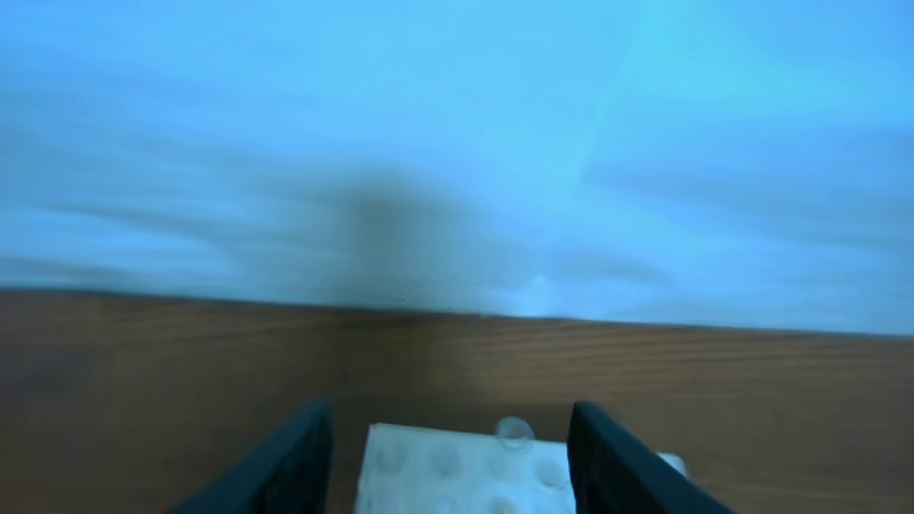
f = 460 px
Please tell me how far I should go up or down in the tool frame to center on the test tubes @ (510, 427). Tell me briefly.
Shift 131mm down.

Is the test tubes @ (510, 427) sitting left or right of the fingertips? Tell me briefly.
The answer is right.

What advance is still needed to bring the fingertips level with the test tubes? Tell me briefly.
125mm or so.

